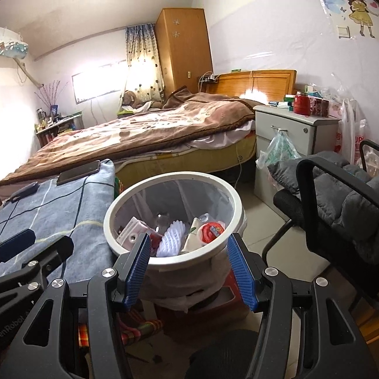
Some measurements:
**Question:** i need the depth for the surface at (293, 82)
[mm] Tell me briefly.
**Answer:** Looks like 879 millimeters.

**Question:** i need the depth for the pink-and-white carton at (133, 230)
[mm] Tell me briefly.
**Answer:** Looks like 251 millimeters.

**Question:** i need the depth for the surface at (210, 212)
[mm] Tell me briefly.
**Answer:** Looks like 380 millimeters.

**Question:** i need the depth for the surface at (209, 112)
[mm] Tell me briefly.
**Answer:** Looks like 1196 millimeters.

